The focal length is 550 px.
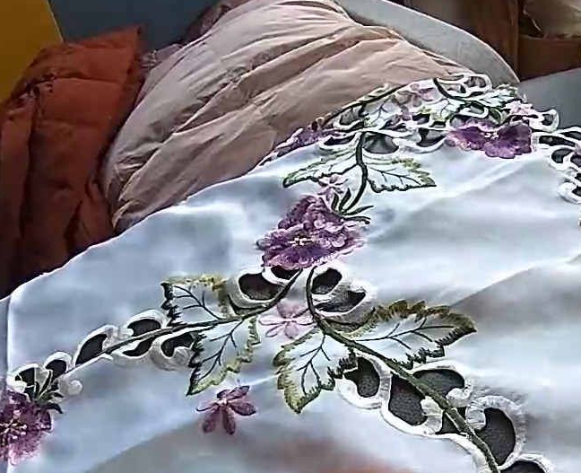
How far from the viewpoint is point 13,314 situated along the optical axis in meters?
0.358

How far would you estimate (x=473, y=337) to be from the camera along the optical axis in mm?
242

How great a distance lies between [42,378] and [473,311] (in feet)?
0.825

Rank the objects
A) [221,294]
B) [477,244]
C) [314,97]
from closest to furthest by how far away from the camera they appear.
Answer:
[477,244] → [221,294] → [314,97]

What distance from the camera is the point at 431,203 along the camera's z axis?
32.2 centimetres

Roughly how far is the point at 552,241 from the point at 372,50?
0.312 meters

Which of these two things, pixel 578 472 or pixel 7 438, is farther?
pixel 7 438

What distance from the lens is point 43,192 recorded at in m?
0.565

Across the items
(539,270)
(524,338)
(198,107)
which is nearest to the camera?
(524,338)

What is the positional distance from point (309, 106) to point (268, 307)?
0.807 feet

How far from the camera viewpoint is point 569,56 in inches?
32.13

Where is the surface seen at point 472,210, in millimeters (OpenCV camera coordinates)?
(105, -17, 310)

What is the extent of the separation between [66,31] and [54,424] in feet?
2.275

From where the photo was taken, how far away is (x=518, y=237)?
0.285 m

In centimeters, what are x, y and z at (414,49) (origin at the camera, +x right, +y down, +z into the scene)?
(11.6, -19.0, 52.1)

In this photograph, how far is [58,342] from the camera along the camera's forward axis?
0.326 metres

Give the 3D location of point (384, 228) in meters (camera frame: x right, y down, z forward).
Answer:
(0.054, -0.005, 0.318)

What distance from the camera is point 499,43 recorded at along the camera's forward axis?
79.2 cm

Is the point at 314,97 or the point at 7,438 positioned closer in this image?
the point at 7,438

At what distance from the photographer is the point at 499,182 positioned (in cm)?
32.5

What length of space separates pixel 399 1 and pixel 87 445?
3.633ft

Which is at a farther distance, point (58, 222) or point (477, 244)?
point (58, 222)

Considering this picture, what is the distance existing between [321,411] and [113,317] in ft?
0.527
